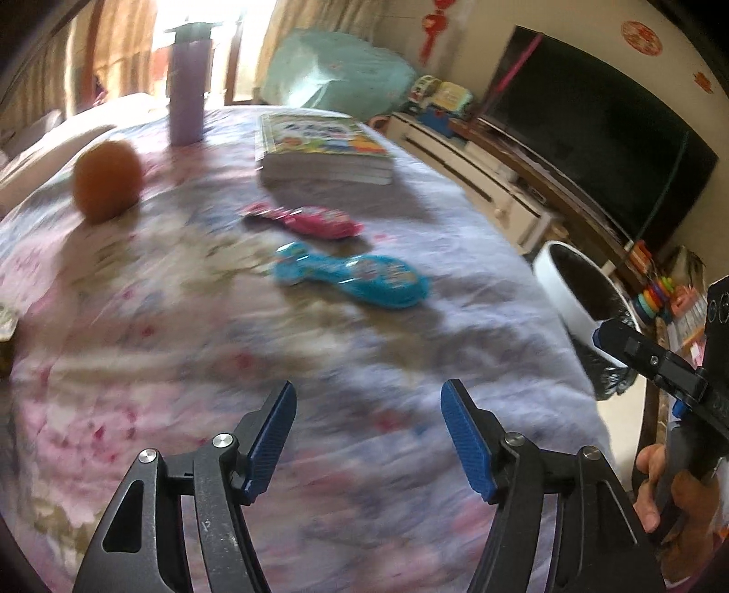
- estimated depth of the spot at 366,289: 7.6 inches
- the spot at 562,414 z distance from camera: 7.0 inches
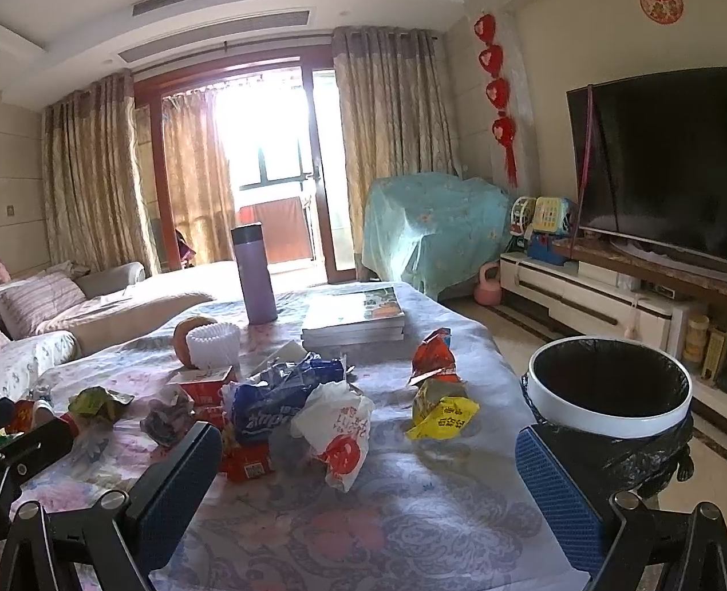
- estimated depth of the spot at 622,361: 13.3 inches
- the spot at 136,180 z distance from camera: 84.3 inches
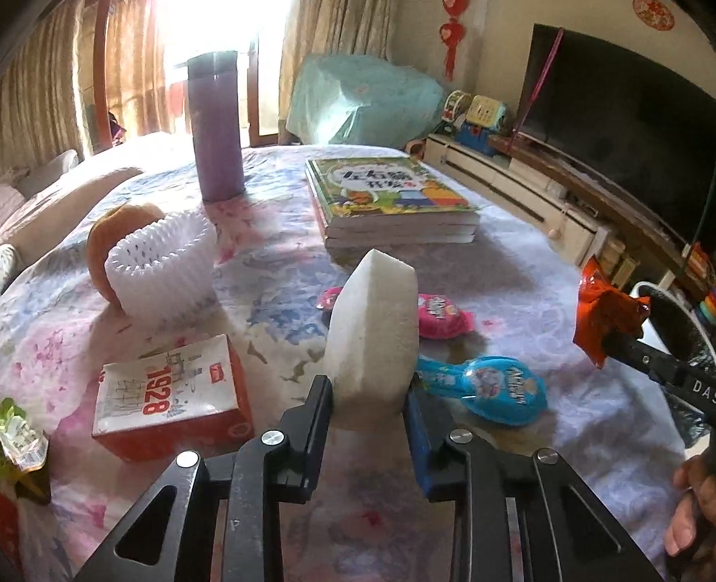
- estimated depth of the spot at 479,83: 53.5 inches
- the spot at 358,172 z distance from camera: 13.0 inches
